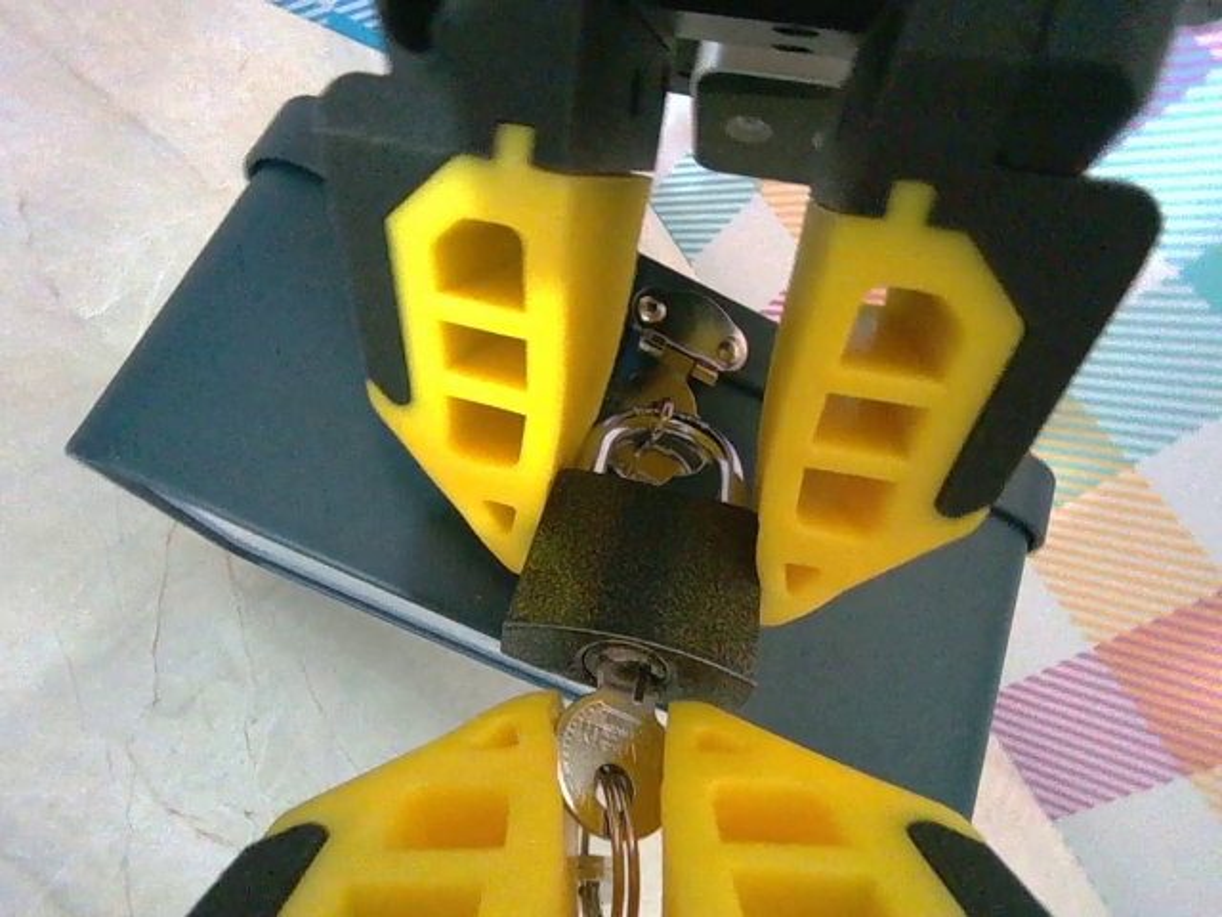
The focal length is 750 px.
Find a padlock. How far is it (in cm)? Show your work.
Location: (638, 564)
Edges: (538, 526), (756, 577)
Apparent span = sqrt((756 - 538)^2 + (577 - 526)^2) = 224 px
True span ≈ 2.9 cm
Depth = focal length * true span / apparent span = 750 * 2.9 / 224 = 9.7 cm
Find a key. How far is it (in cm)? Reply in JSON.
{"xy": [608, 726], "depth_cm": 8.8}
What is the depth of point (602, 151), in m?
0.08
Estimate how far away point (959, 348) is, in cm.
7.1
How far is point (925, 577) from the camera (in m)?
0.14
